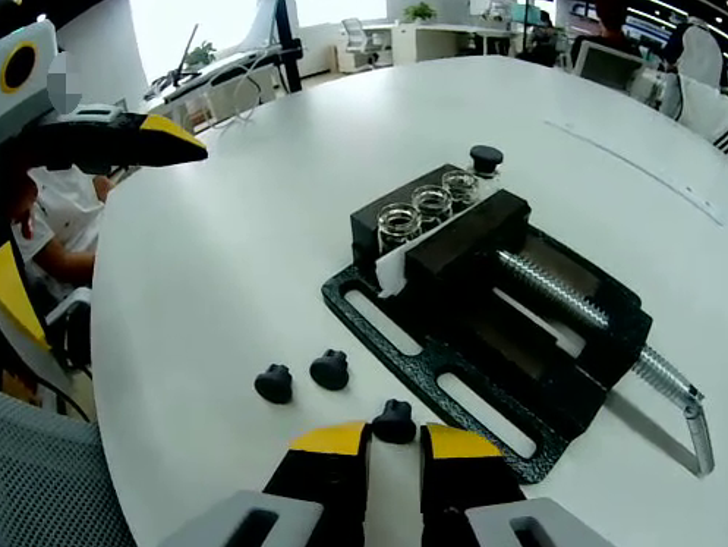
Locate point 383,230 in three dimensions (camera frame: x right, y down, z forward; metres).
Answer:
(0.009, -0.019, 0.141)

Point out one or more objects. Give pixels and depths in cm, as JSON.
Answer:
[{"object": "screw", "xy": [555, 289], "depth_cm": 11.7}]

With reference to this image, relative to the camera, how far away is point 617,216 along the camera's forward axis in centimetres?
19.9

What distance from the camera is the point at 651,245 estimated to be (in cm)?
17.2

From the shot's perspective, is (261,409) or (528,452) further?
(261,409)

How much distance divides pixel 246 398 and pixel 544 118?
0.480 m

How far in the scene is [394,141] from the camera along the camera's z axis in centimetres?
31.8

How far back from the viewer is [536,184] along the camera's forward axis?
238mm

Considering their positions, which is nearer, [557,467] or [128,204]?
[557,467]

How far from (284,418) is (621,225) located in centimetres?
28.2

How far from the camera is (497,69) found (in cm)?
60.2

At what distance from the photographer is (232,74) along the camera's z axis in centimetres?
54.7

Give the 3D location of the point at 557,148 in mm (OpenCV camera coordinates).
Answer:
(218, -145, 285)

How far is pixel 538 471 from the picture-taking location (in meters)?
0.094

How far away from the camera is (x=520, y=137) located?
0.309 m

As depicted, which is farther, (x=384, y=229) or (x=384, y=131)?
(x=384, y=131)

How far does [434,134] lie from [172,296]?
0.310m

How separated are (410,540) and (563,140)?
41.6 cm
